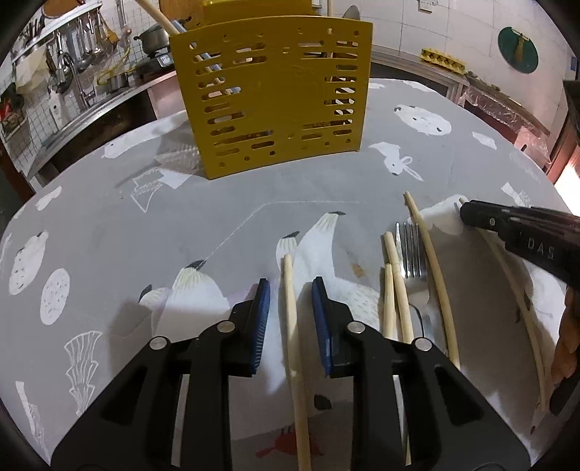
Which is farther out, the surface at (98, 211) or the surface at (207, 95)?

surface at (98, 211)

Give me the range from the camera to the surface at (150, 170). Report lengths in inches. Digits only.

7.8

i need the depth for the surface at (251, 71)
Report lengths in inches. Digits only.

4.9

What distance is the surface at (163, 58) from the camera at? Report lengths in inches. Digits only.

25.4

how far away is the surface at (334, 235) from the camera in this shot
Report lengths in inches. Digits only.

5.7

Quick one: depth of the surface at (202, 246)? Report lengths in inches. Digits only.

5.6

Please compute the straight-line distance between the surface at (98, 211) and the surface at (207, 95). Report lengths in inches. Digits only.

6.4

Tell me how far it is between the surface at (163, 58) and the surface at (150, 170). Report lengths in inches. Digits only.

36.4

